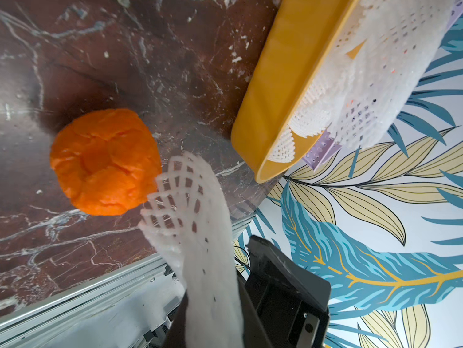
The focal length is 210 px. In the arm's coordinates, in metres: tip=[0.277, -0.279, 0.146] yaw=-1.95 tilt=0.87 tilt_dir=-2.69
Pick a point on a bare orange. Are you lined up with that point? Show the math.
Bare orange: pixel (105, 162)
Where the gripper would land if it went straight down: (97, 124)
Gap right in the picture: about -0.008 m (measured in the arm's xy plane; from this camera angle, the point appears right of the landing spot)
Gap up in the picture: about 0.024 m (measured in the arm's xy plane; from this camera angle, the point appears below the landing spot)
Picture right, in the arm's axes = (cos(yaw), sin(yaw)) = (cos(-1.95), sin(-1.95)) = (-0.370, -0.929)
Picture up, in the arm's axes = (-sin(yaw), cos(yaw)) = (0.929, -0.370)
Move = gap right * picture right + gap up * picture up = -0.008 * (-0.370, -0.929) + 0.024 * (0.929, -0.370) = (0.025, -0.001) m
New position = tip + move = (0.277, -0.279) + (0.025, -0.001) = (0.302, -0.280) m
Length of the move = sqrt(0.025^2 + (-0.001)^2) = 0.025 m
Lined up (within 0.02 m)? 0.025 >= 0.02, so no
